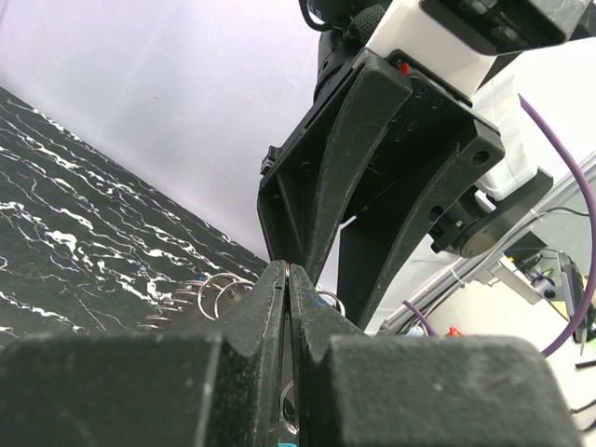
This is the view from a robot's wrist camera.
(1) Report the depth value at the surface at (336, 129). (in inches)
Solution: Approximately 6.0 in.
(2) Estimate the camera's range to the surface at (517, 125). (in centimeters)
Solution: About 33.0 cm.
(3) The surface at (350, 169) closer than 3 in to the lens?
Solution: No.
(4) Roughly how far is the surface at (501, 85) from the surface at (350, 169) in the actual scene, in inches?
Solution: Looks like 8.0 in.
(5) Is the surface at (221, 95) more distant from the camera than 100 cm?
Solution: No.
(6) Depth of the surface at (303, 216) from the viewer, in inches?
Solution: I'd say 7.2 in.
